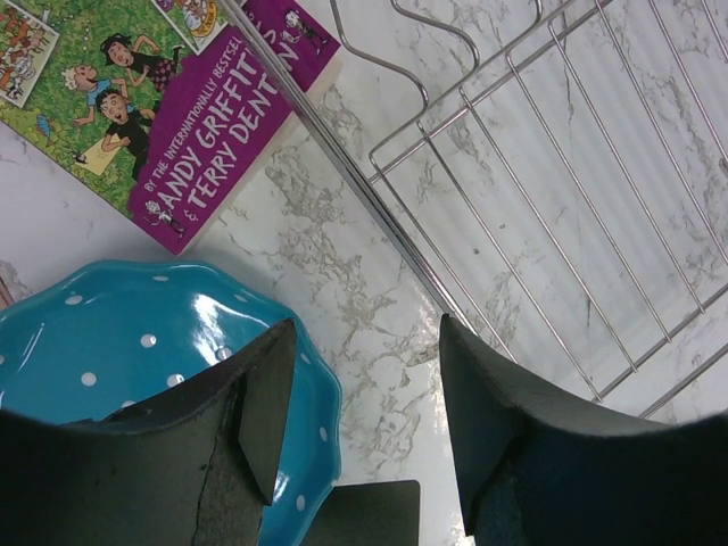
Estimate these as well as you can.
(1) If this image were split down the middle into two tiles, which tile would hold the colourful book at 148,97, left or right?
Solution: left
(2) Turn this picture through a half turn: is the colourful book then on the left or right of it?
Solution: right
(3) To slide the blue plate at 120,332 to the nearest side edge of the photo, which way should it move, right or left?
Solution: left
